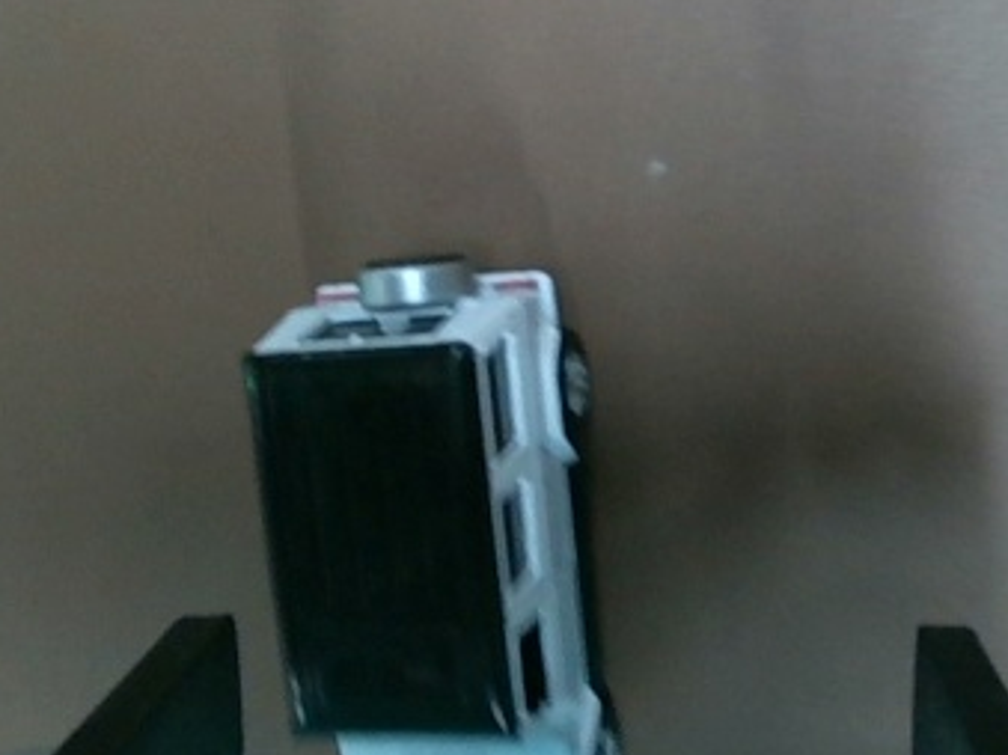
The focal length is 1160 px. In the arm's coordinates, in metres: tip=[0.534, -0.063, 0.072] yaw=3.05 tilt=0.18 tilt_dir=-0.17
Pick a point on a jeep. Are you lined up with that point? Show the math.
Jeep: pixel (444, 578)
Spot straight below the gripper: (673, 487)
Error right in the picture ≈ -0.029 m
Error up in the picture ≈ 0.001 m
Picture right, in the arm's axes = (cos(yaw), sin(yaw)) = (cos(3.05), sin(3.05)) = (-0.996, 0.091)
Picture up, in the arm's axes = (-sin(yaw), cos(yaw)) = (-0.091, -0.996)
Move = error right × picture right + error up × picture up = -0.029 × (-0.996, 0.091) + 0.001 × (-0.091, -0.996) = (0.029, -0.004) m
Goal = tip + move = (0.534, -0.063) + (0.029, -0.004) = (0.563, -0.067) m
Distance to move = √(0.029² + (-0.004)²) = 0.029 m
Lined up (within 0.02 m)? 0.029 ≥ 0.02, so no
